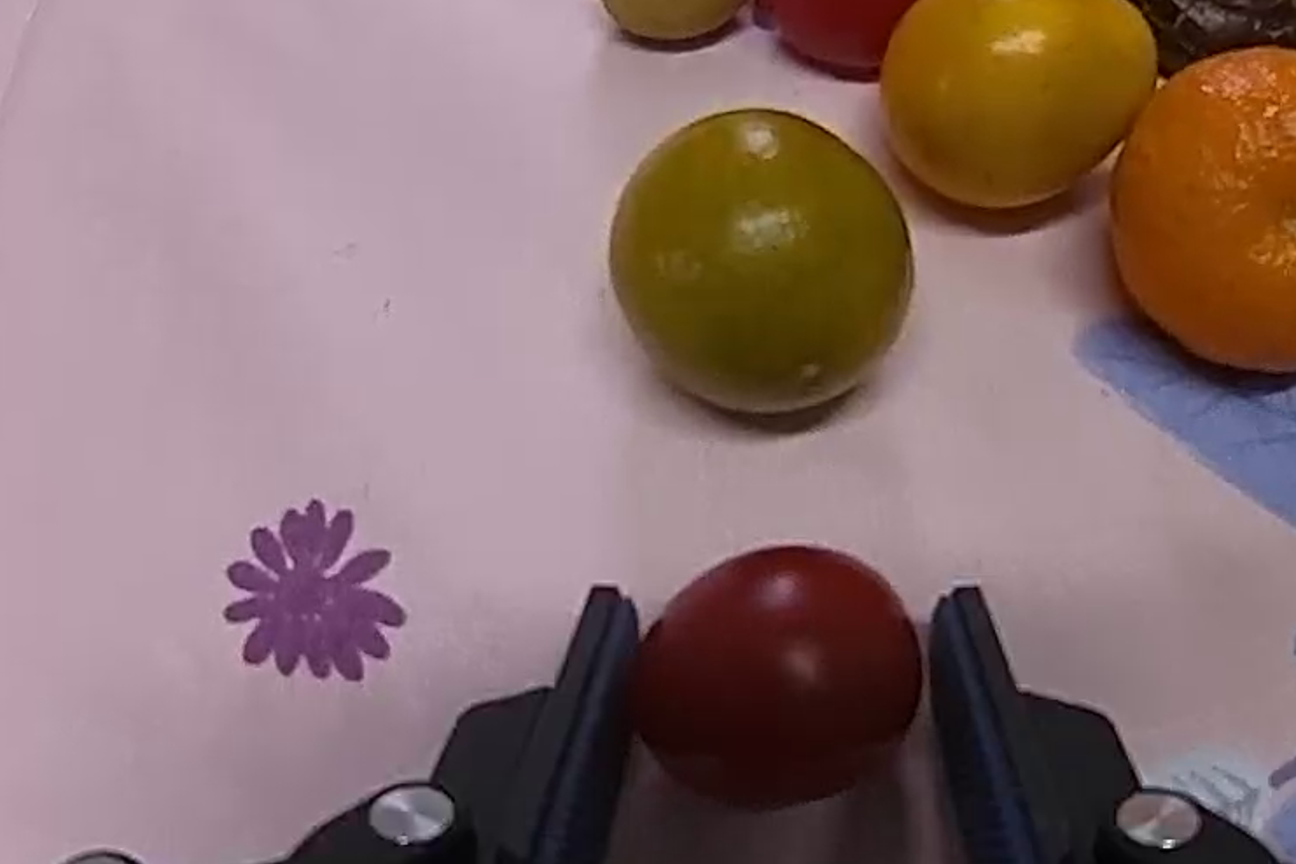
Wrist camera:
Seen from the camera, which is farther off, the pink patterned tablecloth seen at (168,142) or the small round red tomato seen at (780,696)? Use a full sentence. Seen from the camera, of the pink patterned tablecloth seen at (168,142) and the small round red tomato seen at (780,696) the further one is the pink patterned tablecloth.
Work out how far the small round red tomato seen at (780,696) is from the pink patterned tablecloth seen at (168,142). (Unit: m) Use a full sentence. The direct distance between the small round red tomato seen at (780,696) and the pink patterned tablecloth seen at (168,142) works out to 0.151 m.
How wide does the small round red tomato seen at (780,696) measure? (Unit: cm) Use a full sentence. The real-world width of the small round red tomato seen at (780,696) is close to 3.1 cm.
